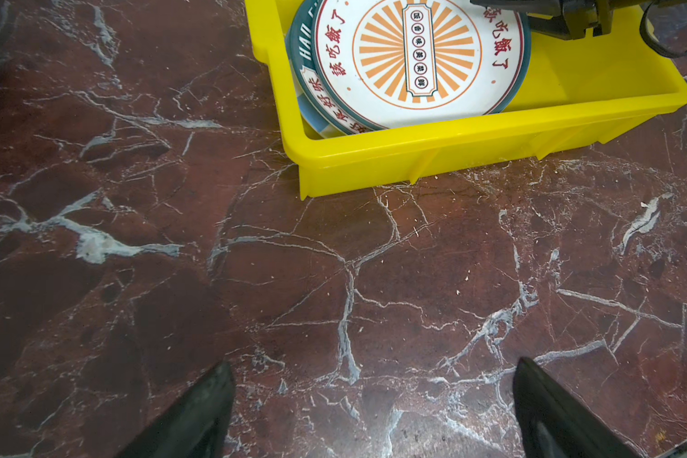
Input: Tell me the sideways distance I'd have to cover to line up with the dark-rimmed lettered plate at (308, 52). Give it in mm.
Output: 54 left
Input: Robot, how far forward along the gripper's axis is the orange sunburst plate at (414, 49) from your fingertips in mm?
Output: 248
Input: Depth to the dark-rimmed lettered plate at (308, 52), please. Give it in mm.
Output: 273
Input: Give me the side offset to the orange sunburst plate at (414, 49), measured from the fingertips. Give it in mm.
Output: 41 right
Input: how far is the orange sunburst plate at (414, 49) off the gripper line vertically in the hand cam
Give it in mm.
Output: 75 up
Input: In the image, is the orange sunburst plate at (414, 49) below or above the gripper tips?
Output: above
